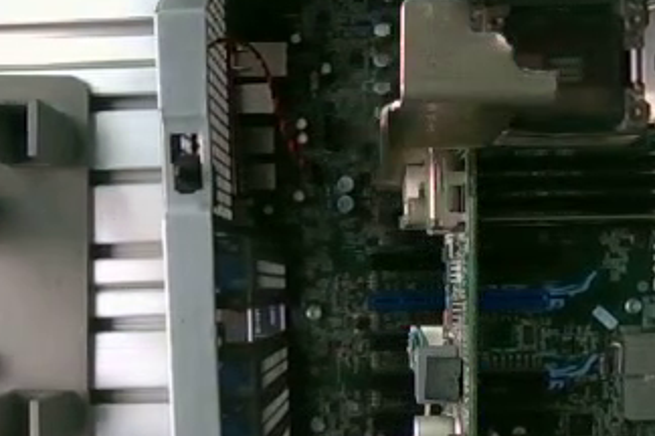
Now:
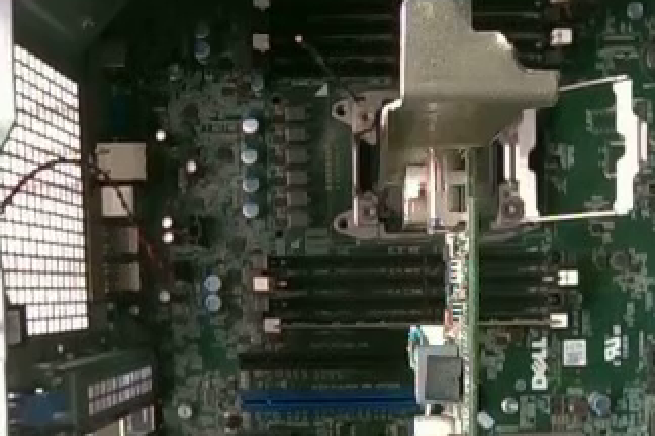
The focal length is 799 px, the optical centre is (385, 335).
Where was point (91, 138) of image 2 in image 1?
[233, 37]
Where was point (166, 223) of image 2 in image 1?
[301, 124]
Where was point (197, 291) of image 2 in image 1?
[327, 194]
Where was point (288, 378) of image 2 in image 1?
[416, 280]
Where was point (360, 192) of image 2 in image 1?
hidden
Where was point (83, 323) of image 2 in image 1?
[230, 215]
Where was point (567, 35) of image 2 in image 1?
out of view
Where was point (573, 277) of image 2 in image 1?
out of view
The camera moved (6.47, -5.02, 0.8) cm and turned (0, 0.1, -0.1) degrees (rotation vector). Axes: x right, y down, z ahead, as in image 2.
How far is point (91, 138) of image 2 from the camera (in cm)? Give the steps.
In image 1: (233, 37)
Lens distortion: small
With the camera's turn undone = (233, 37) rotated by (0, -0.1, 0.1) degrees = (232, 37)
Shift in x = 232 − 91 = 141 px
Pixels from centre = 232 − 385 = -153 px
Depth = (focal length × move right − pixels from centre × move ahead) / shift = (799 × 6.47 − (-153) × 0.8) / 141 = (5169.53 − (-122.4)) / 141 = 5291.93 / 141 = 37.5 cm
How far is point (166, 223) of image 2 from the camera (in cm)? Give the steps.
In image 1: (301, 124)
Lens distortion: small
With the camera's turn undone = (301, 124) rotated by (0, -0.1, 0.1) degrees = (300, 124)
Shift in x = 300 − 166 = 134 px
Pixels from centre = 300 − 385 = -85 px
Depth = (focal length × move right − pixels from centre × move ahead) / shift = (799 × 6.47 − (-85) × 0.8) / 134 = (5169.53 − (-68)) / 134 = 5237.53 / 134 = 39.1 cm
